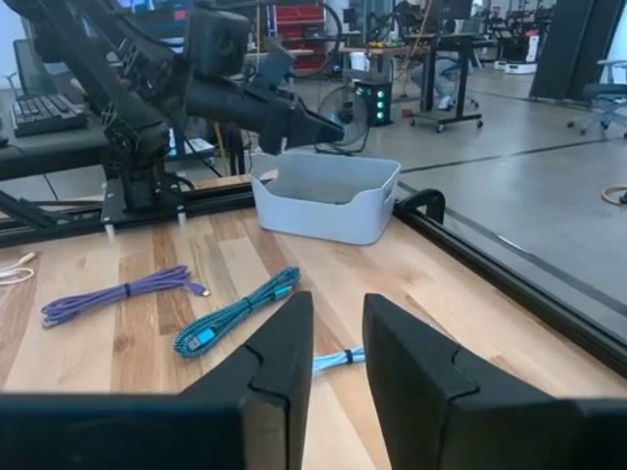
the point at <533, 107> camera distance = 5.70 metres
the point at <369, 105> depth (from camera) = 4.91 metres
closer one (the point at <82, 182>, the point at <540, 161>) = the point at <82, 182>
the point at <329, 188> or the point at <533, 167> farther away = the point at <533, 167>
